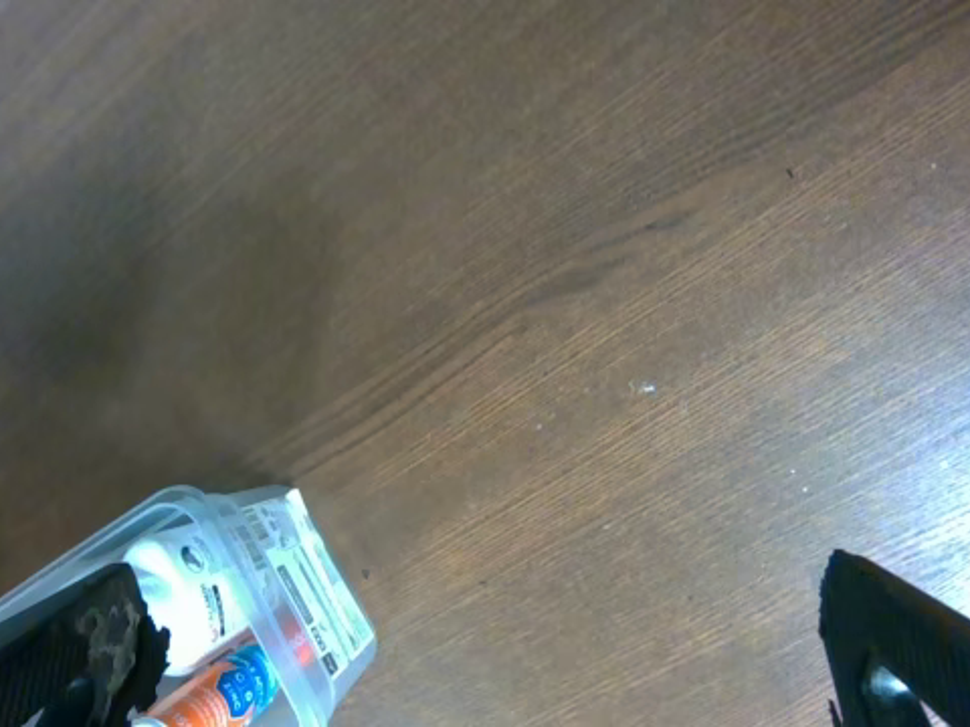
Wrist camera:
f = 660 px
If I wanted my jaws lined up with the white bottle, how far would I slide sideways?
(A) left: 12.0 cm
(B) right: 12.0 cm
A
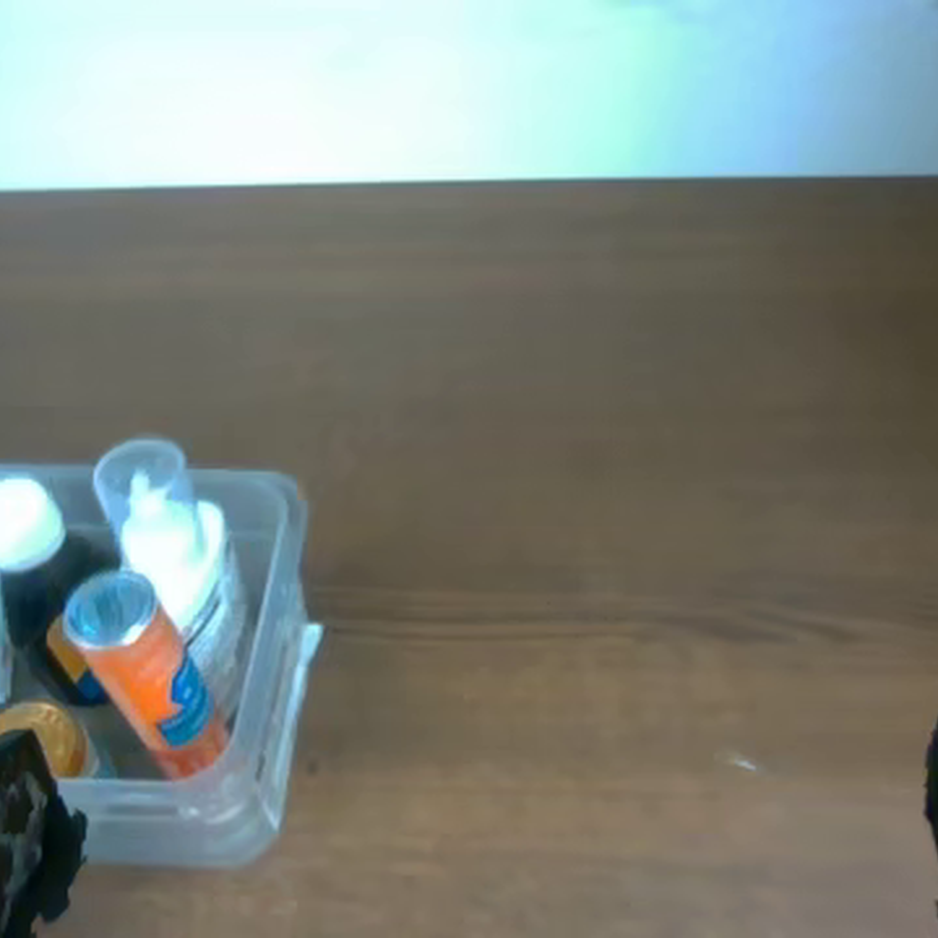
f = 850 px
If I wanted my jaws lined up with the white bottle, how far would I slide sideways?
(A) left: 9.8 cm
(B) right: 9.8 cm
A
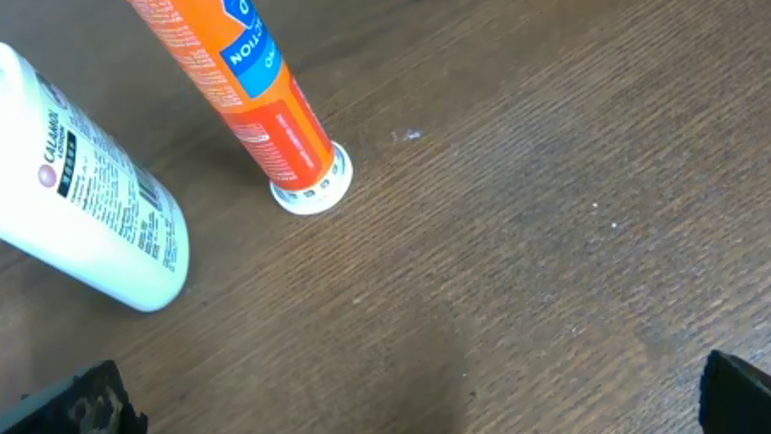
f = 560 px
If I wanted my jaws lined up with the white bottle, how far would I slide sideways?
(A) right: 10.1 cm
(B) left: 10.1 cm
B
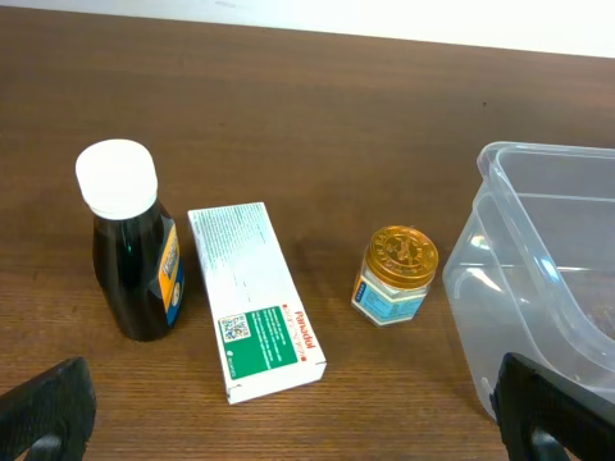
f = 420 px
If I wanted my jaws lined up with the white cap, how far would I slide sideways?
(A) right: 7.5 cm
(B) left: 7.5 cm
B
